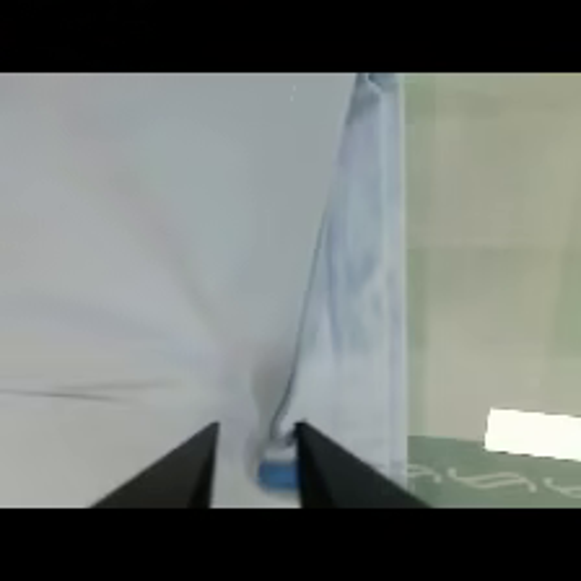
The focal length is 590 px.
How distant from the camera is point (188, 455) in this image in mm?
164

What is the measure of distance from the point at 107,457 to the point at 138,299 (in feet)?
0.334

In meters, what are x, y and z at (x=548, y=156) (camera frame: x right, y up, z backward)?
(0.090, 0.050, -0.182)

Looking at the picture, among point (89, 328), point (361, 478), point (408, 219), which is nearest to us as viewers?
point (361, 478)

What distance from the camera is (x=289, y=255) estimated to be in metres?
0.219

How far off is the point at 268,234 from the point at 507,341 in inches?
3.77

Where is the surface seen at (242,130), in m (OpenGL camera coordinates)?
(-0.003, 0.064, -0.198)

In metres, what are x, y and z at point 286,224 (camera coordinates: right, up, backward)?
(0.012, 0.035, -0.212)

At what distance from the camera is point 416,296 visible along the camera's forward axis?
21.5 centimetres

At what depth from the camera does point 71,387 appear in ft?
0.932

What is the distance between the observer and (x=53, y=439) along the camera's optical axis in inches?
12.08

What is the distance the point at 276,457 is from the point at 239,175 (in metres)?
0.135

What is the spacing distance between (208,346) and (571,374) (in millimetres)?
140

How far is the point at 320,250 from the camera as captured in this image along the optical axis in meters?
0.214

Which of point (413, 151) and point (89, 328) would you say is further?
point (89, 328)

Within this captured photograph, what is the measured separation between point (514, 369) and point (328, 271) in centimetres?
8.0

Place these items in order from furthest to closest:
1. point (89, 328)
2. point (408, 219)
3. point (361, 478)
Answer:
point (89, 328)
point (408, 219)
point (361, 478)

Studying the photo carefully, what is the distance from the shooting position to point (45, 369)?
0.924ft

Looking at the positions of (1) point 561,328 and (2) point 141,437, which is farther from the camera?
(2) point 141,437

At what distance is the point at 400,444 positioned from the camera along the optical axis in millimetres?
254

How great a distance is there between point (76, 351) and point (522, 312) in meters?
0.186

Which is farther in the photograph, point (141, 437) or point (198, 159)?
point (141, 437)

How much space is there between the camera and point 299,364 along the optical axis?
0.244 meters
